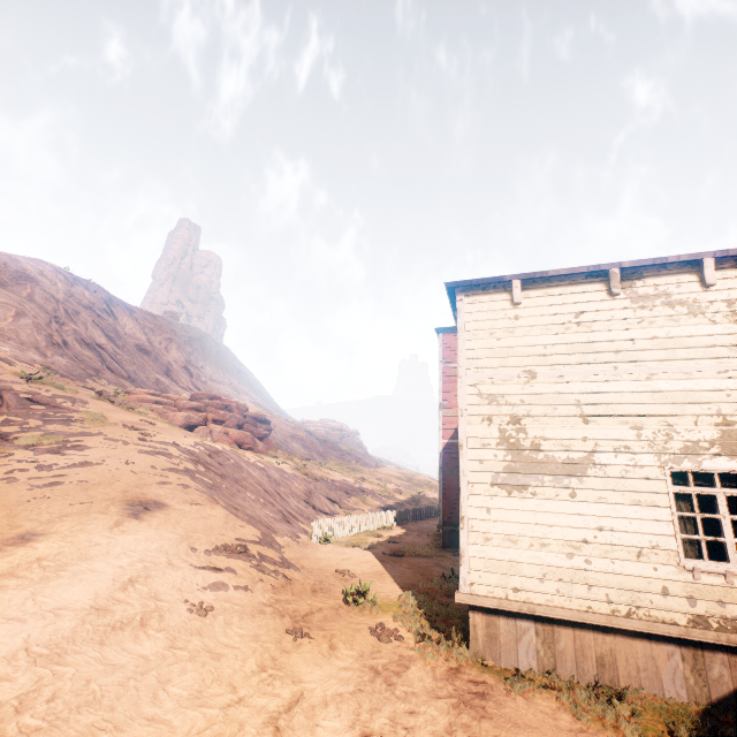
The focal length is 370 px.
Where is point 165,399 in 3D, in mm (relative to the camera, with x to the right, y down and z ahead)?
(-16081, 2415, 29156)

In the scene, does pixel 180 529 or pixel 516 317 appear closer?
pixel 516 317

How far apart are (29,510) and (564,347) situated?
13.2 meters

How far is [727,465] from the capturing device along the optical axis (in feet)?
19.4

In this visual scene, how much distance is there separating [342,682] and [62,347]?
3496 centimetres

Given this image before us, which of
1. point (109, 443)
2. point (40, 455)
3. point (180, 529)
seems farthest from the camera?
point (109, 443)

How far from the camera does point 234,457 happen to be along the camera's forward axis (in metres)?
20.7

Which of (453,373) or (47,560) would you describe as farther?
(453,373)

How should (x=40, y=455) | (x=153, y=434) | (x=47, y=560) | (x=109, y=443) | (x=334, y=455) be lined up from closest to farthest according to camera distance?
(x=47, y=560) < (x=40, y=455) < (x=109, y=443) < (x=153, y=434) < (x=334, y=455)

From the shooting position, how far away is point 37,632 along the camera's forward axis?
5.27m

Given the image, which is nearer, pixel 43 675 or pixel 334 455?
pixel 43 675

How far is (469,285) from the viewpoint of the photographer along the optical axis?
8062 millimetres

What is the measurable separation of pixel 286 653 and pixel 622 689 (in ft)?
17.3

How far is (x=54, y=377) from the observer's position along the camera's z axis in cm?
2447

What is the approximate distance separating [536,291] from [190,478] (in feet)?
45.1

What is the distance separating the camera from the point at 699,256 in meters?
6.72

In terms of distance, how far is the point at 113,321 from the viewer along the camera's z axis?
47406 millimetres

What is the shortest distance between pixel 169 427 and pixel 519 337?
64.0 feet

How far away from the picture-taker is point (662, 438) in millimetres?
6281

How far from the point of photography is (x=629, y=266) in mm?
7074

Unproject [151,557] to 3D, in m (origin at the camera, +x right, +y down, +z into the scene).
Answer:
(-4.73, 4.13, 8.03)

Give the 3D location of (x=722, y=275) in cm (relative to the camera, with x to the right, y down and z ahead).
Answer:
(645, -169, 671)

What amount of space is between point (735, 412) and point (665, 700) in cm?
445
